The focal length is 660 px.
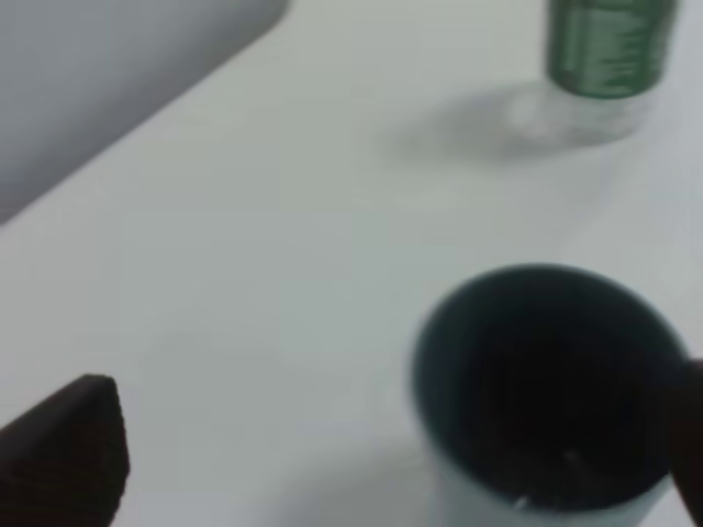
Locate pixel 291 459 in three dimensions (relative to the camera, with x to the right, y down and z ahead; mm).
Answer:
(-24, 70, 245)

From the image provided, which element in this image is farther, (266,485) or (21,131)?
(21,131)

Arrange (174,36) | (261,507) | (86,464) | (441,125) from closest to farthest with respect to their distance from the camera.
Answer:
1. (86,464)
2. (261,507)
3. (441,125)
4. (174,36)

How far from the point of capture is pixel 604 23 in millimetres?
299

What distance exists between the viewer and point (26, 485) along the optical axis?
81 mm

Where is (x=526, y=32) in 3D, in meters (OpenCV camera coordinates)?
(0.099, -0.138, 0.394)

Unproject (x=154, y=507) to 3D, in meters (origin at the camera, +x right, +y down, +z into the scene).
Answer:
(-0.071, 0.084, 0.236)

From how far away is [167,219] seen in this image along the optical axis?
328 millimetres

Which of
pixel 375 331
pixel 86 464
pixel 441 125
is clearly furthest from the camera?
pixel 441 125

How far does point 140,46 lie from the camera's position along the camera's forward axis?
411 mm

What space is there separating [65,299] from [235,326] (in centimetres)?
8.1

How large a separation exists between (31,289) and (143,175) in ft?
0.266

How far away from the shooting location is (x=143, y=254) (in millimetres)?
314

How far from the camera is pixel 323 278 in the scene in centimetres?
29.8

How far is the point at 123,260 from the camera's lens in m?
0.313

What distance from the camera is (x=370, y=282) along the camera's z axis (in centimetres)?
29.3

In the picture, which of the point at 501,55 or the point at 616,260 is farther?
the point at 501,55

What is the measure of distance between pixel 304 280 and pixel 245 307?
2.9cm

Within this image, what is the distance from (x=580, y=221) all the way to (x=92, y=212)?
9.27 inches

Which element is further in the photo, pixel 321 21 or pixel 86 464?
pixel 321 21

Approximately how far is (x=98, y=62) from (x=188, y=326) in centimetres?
19.9

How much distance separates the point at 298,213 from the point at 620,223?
14.8 centimetres

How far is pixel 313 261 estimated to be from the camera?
12.01 inches
